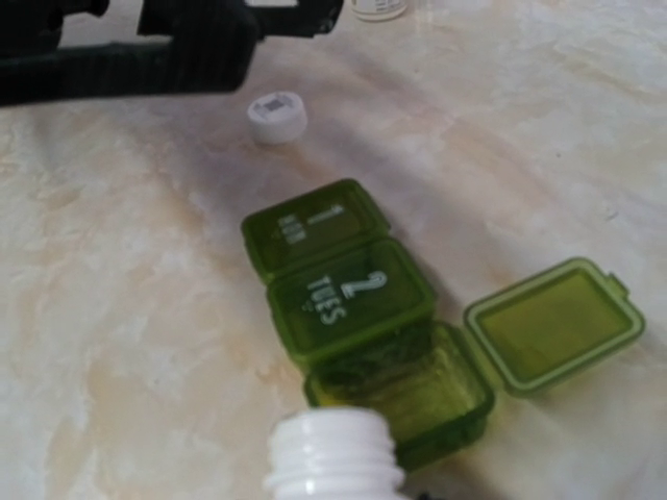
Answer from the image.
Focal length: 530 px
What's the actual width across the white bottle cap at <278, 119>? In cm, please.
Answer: 2.4
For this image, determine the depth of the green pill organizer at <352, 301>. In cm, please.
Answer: 13.5
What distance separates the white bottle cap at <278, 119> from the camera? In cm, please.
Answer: 22.4
